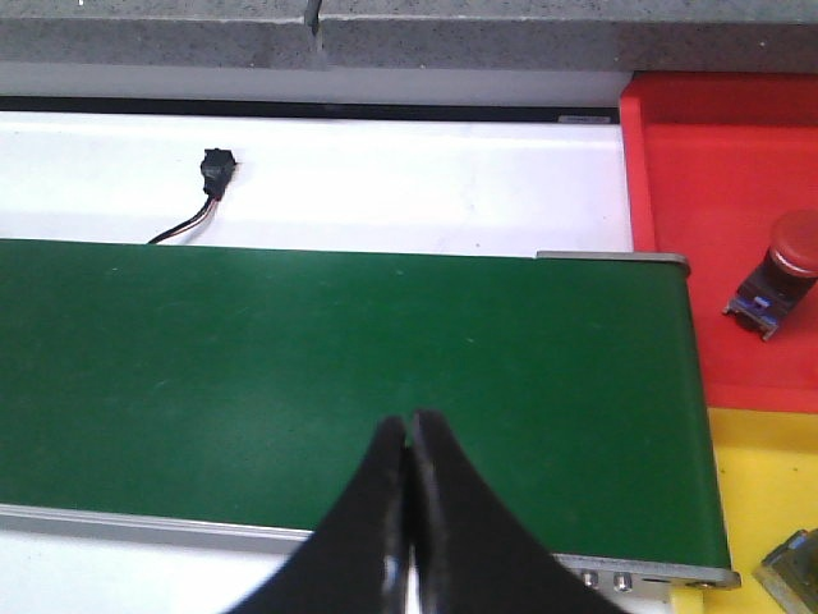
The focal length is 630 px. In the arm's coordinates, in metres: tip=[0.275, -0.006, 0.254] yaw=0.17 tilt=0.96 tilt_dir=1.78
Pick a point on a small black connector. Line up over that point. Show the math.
Small black connector: pixel (217, 166)
Where the gripper would land: (448, 608)
Error right in the image ≈ -0.156 m
Error up in the image ≈ 0.304 m
Image right, in the arm's axes = (cos(yaw), sin(yaw)) = (cos(0.17), sin(0.17)) = (0.986, 0.169)
Image up, in the arm's axes = (-sin(yaw), cos(yaw)) = (-0.169, 0.986)
Move = error right · image right + error up · image up = -0.156 · (0.986, 0.169) + 0.304 · (-0.169, 0.986) = (-0.205, 0.273) m
Target = tip + move = (0.275, -0.006) + (-0.205, 0.273) = (0.070, 0.267) m
Distance to move = √((-0.205)² + 0.273²) = 0.341 m
Lined up already (within 0.02 m)? 0.341 ≥ 0.02, so no
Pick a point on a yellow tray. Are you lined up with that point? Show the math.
Yellow tray: pixel (764, 450)
Where the gripper would land: (448, 608)
Error right in the image ≈ 0.169 m
Error up in the image ≈ 0.080 m
Image right, in the arm's axes = (cos(yaw), sin(yaw)) = (cos(0.17), sin(0.17)) = (0.986, 0.169)
Image up, in the arm's axes = (-sin(yaw), cos(yaw)) = (-0.169, 0.986)
Move = error right · image right + error up · image up = 0.169 · (0.986, 0.169) + 0.080 · (-0.169, 0.986) = (0.153, 0.107) m
Target = tip + move = (0.275, -0.006) + (0.153, 0.107) = (0.428, 0.101) m
Distance to move = √(0.153² + 0.107²) = 0.187 m
Lined up (within 0.02 m)? 0.187 ≥ 0.02, so no
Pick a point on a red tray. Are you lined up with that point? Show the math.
Red tray: pixel (720, 146)
Where the gripper would land: (448, 608)
Error right in the image ≈ 0.205 m
Error up in the image ≈ 0.297 m
Image right, in the arm's axes = (cos(yaw), sin(yaw)) = (cos(0.17), sin(0.17)) = (0.986, 0.169)
Image up, in the arm's axes = (-sin(yaw), cos(yaw)) = (-0.169, 0.986)
Move = error right · image right + error up · image up = 0.205 · (0.986, 0.169) + 0.297 · (-0.169, 0.986) = (0.152, 0.327) m
Target = tip + move = (0.275, -0.006) + (0.152, 0.327) = (0.427, 0.321) m
Distance to move = √(0.152² + 0.327²) = 0.361 m
Lined up (within 0.02 m)? 0.361 ≥ 0.02, so no
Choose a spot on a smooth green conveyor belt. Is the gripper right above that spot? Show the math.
Smooth green conveyor belt: pixel (183, 383)
Where the gripper would land: (448, 608)
Error right in the image ≈ -0.126 m
Error up in the image ≈ 0.103 m
Image right, in the arm's axes = (cos(yaw), sin(yaw)) = (cos(0.17), sin(0.17)) = (0.986, 0.169)
Image up, in the arm's axes = (-sin(yaw), cos(yaw)) = (-0.169, 0.986)
Move = error right · image right + error up · image up = -0.126 · (0.986, 0.169) + 0.103 · (-0.169, 0.986) = (-0.142, 0.080) m
Target = tip + move = (0.275, -0.006) + (-0.142, 0.080) = (0.133, 0.074) m
Distance to move = √((-0.142)² + 0.080²) = 0.163 m
Lined up (within 0.02 m)? 0.163 ≥ 0.02, so no
